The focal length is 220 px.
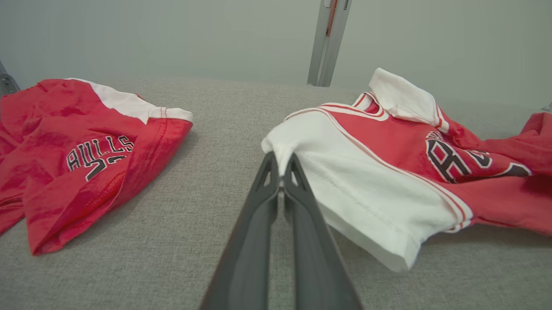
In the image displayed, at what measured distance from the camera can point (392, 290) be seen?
14.9 centimetres

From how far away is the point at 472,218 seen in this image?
0.144 m

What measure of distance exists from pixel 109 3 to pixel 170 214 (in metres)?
0.688

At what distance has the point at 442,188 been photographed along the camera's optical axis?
141mm

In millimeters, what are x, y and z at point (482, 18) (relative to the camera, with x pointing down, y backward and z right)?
(-396, -592, 599)

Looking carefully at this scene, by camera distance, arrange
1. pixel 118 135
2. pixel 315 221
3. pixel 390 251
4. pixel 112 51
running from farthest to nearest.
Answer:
pixel 112 51
pixel 118 135
pixel 390 251
pixel 315 221

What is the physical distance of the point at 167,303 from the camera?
135 mm

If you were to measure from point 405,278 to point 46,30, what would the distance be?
970 millimetres

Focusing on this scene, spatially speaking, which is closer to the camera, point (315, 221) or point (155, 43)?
point (315, 221)

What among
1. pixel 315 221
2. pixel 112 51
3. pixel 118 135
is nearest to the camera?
pixel 315 221

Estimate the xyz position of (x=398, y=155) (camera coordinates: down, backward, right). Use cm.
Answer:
(0.0, -23.5, 13.2)

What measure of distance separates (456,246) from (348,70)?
0.621 metres

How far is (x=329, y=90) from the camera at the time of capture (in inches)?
14.53

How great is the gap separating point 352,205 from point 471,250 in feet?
0.456

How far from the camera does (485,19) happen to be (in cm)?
59.2

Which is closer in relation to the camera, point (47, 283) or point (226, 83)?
point (47, 283)

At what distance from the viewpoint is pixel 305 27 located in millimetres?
609

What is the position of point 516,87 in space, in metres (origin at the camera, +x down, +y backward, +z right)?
(-0.242, -0.735, 0.858)

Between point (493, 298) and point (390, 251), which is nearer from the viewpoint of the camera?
point (390, 251)

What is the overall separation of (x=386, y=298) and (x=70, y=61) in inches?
37.10

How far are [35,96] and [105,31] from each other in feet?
1.611

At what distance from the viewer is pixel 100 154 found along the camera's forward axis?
205mm

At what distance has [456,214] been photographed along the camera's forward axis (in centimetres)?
13.4
